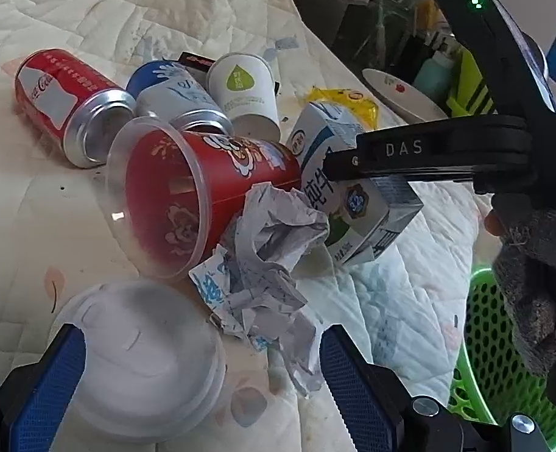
1. whats closer to the camera the spot at [286, 254] or the spot at [273, 16]
A: the spot at [286, 254]
B: the spot at [273, 16]
A
2. Need the farther of the spot at [113, 283] and the spot at [87, 393] from the camera.
A: the spot at [113, 283]
B: the spot at [87, 393]
A
3. Less than 200mm between the lens and the spot at [212, 129]?
A: Yes
B: No
B
4. Quick one: depth of the spot at [249, 193]?
A: 83mm
B: 170mm
B
5. Not the pixel distance, the real one: how far is the spot at [212, 129] from the spot at [249, 193]?
A: 103mm
B: 262mm
C: 164mm
A
